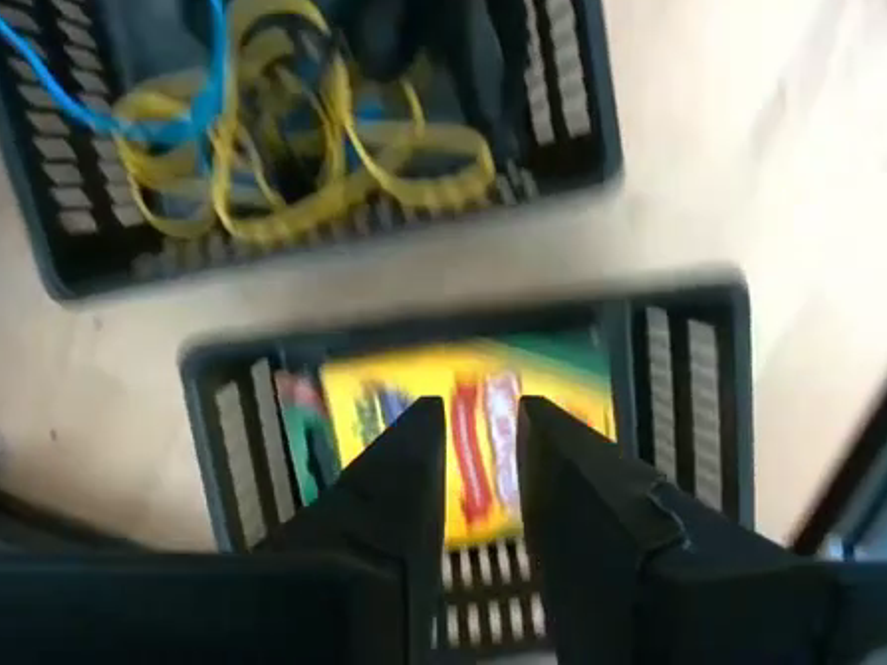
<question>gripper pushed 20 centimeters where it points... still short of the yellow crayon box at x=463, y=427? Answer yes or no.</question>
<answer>no</answer>
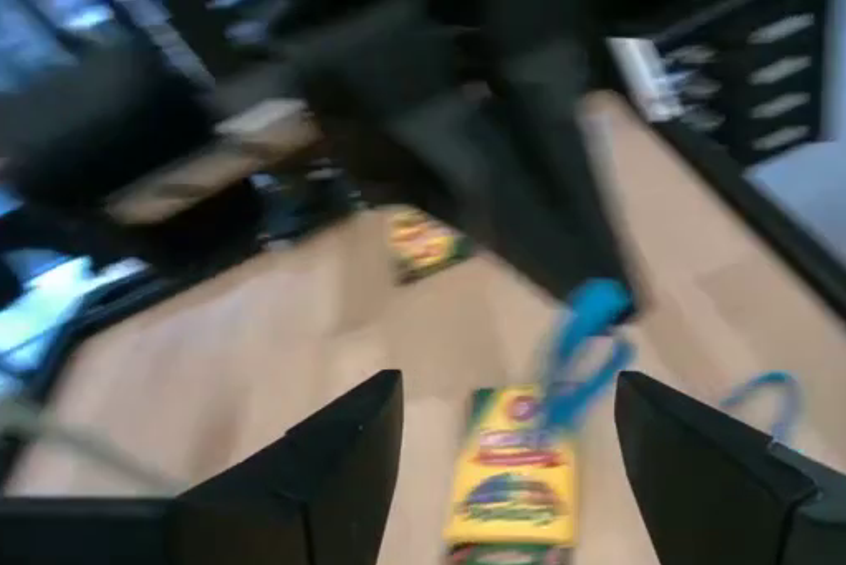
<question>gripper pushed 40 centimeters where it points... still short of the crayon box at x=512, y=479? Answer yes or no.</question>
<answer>no</answer>
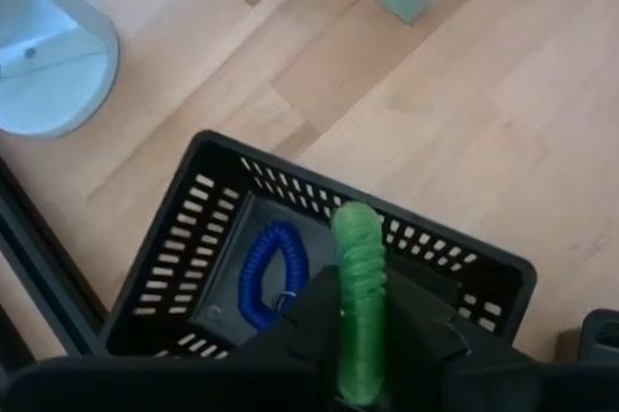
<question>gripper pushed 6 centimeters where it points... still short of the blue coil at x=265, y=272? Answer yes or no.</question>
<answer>yes</answer>
